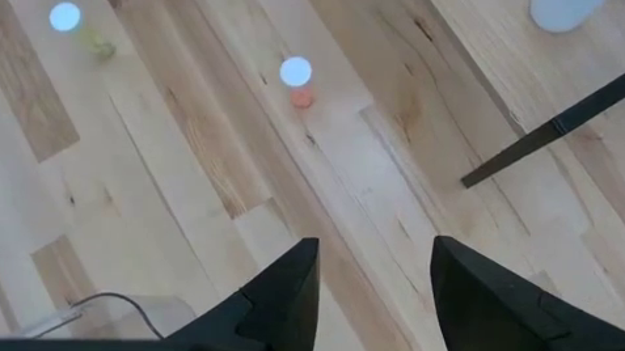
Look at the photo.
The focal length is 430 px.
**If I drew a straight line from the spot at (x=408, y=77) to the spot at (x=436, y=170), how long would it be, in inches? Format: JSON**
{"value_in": 3.8}

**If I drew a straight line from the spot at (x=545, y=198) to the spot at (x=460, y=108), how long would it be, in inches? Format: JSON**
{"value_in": 4.6}

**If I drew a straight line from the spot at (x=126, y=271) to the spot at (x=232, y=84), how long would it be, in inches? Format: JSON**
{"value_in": 8.0}

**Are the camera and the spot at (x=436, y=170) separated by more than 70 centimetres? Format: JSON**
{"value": false}

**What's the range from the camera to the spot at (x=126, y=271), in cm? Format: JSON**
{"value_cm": 39.7}

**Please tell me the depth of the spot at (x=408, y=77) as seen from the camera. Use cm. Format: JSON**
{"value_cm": 41.4}

